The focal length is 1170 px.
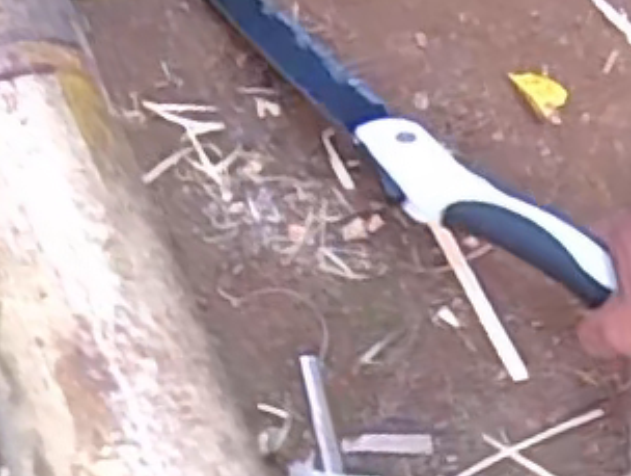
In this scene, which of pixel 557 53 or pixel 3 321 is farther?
pixel 557 53

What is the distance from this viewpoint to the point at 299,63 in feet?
2.484

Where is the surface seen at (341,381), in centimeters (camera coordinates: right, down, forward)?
(1.5, 8.4, 68.5)

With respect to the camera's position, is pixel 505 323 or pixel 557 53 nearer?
pixel 505 323

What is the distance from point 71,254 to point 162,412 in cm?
7.9

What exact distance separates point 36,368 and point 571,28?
458mm

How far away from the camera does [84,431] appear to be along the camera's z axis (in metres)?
0.448

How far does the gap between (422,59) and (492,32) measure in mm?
51

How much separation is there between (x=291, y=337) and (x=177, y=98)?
0.186 meters

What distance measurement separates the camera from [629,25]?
0.762 metres

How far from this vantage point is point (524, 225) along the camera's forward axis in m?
0.636

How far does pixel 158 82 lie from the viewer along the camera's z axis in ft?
2.598

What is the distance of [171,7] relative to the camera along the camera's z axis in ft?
2.690

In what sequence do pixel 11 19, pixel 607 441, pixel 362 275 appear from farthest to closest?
pixel 362 275 → pixel 607 441 → pixel 11 19

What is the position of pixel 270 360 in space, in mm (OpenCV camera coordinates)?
(-26, 72, 692)

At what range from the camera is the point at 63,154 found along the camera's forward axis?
20.11 inches

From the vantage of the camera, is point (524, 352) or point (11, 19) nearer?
point (11, 19)

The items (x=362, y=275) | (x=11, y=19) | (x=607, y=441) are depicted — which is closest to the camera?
(x=11, y=19)

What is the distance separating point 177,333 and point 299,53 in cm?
33.2

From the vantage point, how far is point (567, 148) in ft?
2.415

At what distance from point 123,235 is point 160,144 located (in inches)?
11.28

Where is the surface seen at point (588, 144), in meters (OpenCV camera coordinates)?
(0.173, -0.059, 0.734)

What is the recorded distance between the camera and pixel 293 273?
72.0 cm
